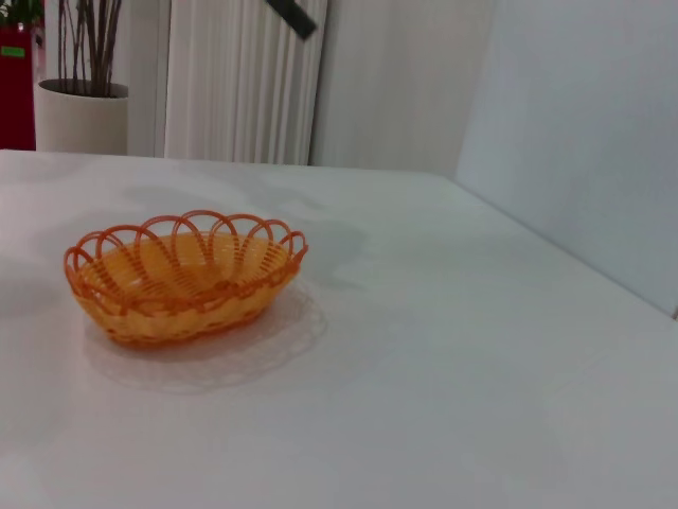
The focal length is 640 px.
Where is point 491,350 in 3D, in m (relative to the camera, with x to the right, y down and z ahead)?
(0.102, 0.067, 0.453)

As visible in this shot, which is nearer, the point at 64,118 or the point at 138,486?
the point at 138,486

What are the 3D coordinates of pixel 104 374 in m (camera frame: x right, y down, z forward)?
(-0.135, 0.067, 0.362)

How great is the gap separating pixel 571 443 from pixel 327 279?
231 millimetres

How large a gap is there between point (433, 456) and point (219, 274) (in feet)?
0.73

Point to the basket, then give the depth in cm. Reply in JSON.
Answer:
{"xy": [181, 276], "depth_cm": 47.3}

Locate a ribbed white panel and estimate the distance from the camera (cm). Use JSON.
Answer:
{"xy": [239, 79], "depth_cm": 168.9}

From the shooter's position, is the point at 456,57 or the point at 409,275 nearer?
the point at 409,275

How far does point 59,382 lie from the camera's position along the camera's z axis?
35.0 cm

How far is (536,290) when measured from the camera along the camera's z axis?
57.2 centimetres

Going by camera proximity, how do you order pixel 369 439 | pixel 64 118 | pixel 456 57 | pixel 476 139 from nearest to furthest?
pixel 369 439
pixel 476 139
pixel 456 57
pixel 64 118

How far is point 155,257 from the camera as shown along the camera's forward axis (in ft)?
1.52

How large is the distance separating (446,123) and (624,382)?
0.72 meters

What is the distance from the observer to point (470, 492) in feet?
1.03

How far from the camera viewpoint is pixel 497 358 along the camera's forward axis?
0.44 metres

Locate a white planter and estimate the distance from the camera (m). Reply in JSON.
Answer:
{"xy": [81, 115], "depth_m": 2.143}

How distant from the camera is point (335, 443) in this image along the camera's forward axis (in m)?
0.33

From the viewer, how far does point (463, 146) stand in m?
0.88

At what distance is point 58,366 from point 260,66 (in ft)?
4.70

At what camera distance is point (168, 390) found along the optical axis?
35.7 centimetres
